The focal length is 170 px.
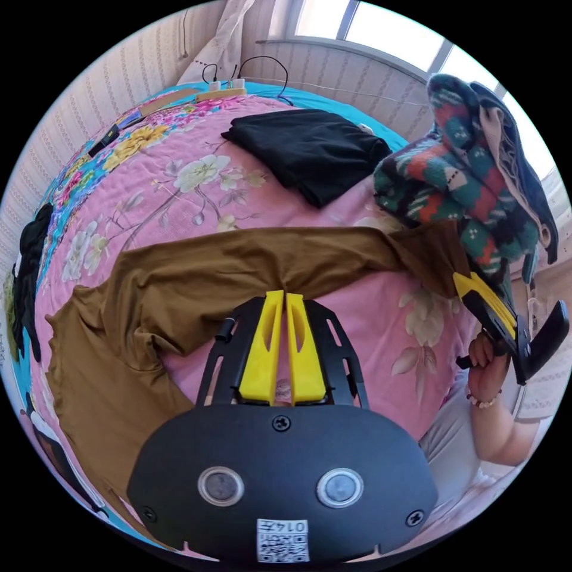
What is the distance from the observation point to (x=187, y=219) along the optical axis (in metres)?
0.193

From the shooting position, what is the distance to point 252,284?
18.5 centimetres

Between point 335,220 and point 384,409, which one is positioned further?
point 335,220

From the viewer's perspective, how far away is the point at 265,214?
212mm

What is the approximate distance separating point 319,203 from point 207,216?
0.520ft

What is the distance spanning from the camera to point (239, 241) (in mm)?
193

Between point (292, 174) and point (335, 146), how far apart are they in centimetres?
12.0

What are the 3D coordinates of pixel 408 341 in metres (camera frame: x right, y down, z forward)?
(0.165, 0.069, 0.193)

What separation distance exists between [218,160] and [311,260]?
0.796ft

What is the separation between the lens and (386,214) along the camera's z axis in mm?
238

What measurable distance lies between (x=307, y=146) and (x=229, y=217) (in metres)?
0.178

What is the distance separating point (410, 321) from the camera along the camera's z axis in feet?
0.659

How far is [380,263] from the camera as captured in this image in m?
0.208

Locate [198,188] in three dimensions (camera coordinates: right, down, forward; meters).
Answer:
(-0.140, -0.158, 0.205)

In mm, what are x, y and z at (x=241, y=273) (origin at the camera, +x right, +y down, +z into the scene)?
(-56, -21, 188)

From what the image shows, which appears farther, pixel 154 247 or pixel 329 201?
pixel 329 201

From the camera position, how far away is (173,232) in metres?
0.186

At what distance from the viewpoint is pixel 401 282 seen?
212 millimetres

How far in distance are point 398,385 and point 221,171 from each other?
414mm

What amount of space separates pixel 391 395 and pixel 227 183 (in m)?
0.381
